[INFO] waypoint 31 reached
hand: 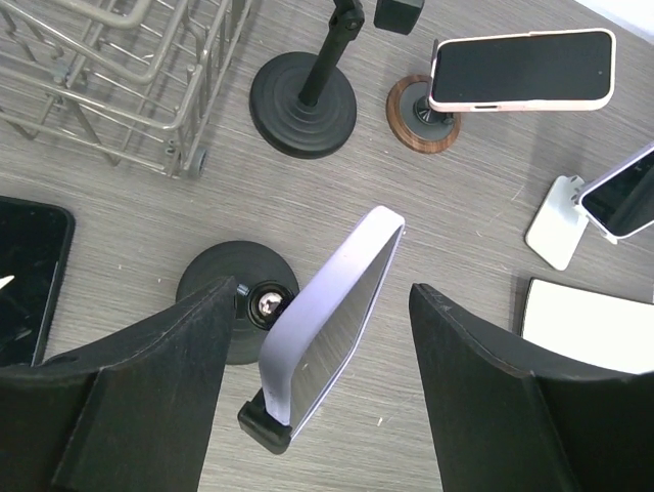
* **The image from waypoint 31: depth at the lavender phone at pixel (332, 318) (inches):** 5.0
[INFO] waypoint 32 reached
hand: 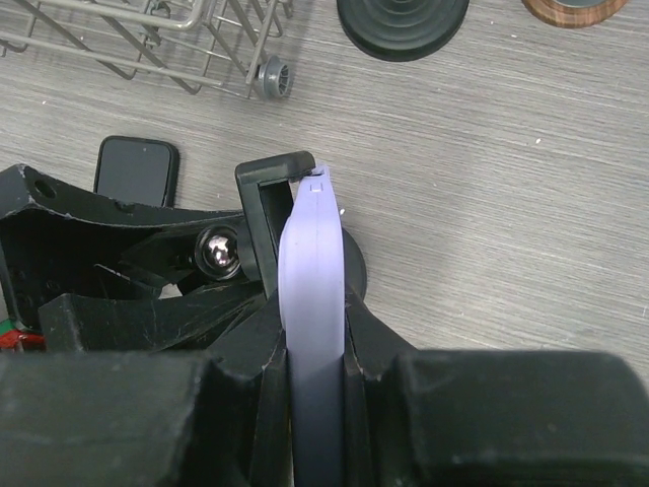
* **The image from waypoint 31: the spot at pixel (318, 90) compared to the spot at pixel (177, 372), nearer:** spot at pixel (177, 372)
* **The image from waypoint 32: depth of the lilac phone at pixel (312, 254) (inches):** 3.3
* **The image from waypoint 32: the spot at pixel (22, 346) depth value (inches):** 4.6
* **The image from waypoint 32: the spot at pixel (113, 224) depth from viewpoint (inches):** 6.2
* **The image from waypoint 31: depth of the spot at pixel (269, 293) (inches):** 8.1
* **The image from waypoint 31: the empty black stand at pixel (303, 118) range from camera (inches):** 15.6
